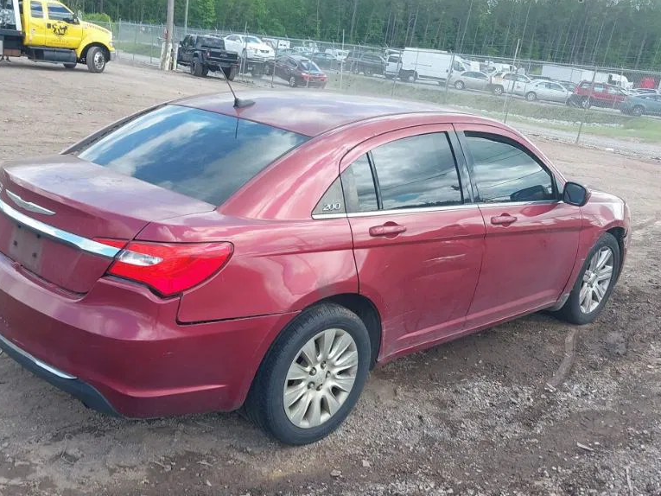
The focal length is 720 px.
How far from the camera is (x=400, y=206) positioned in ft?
12.5

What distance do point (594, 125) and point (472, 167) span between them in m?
25.4

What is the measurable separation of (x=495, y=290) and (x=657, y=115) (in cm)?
2702

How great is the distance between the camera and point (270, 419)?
3.35 metres

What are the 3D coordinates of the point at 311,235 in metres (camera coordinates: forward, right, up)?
(3.32, -0.09, 0.06)

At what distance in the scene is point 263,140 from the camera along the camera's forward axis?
368cm

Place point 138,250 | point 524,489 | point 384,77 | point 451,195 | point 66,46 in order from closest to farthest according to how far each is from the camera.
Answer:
point 138,250 → point 524,489 → point 451,195 → point 66,46 → point 384,77

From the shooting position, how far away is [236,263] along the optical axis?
305 cm

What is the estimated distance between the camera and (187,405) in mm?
3130

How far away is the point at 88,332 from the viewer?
2.91 metres

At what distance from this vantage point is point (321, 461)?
3.53m

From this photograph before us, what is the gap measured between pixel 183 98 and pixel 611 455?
3.24m

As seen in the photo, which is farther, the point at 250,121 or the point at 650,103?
the point at 650,103

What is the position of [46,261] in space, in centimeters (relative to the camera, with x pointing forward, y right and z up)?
(312, -125, -6)

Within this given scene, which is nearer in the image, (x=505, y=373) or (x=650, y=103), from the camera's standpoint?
(x=505, y=373)

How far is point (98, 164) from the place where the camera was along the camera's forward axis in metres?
3.73

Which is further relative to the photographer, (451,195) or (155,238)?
(451,195)

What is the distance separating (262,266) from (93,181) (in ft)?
3.02

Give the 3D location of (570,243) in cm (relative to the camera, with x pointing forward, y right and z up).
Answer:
(511, 166, 3)

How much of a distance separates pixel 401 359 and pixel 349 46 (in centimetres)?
3289

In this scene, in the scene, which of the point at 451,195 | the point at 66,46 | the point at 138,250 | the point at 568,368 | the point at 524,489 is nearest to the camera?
the point at 138,250

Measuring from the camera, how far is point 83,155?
394cm

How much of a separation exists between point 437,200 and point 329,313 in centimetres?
103
